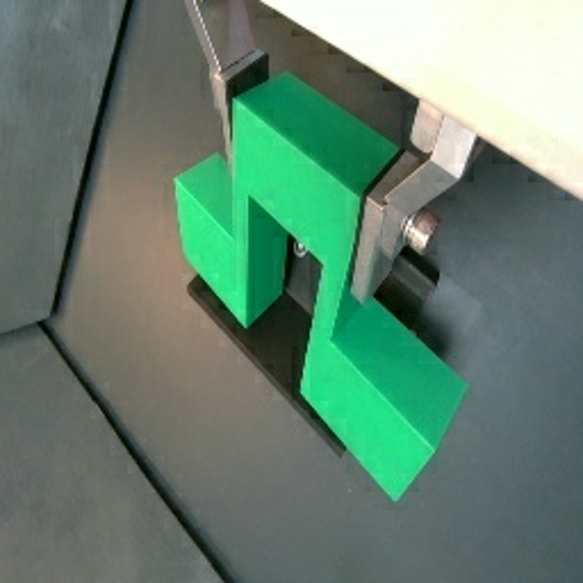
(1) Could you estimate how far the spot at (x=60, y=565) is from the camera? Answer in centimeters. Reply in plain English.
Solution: The range from the camera to the spot at (x=60, y=565) is 27.2 cm.
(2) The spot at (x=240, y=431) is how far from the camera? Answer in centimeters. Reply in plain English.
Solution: In this image, the depth of the spot at (x=240, y=431) is roughly 26.3 cm.
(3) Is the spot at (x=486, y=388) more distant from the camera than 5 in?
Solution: yep
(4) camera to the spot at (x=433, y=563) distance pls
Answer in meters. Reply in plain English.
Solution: The depth of the spot at (x=433, y=563) is 0.212 m.
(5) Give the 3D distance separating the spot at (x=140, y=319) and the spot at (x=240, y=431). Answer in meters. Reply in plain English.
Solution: The segment joining the spot at (x=140, y=319) and the spot at (x=240, y=431) has a length of 0.111 m.
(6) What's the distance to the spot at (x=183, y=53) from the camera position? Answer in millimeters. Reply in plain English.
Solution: The range from the camera to the spot at (x=183, y=53) is 253 mm.
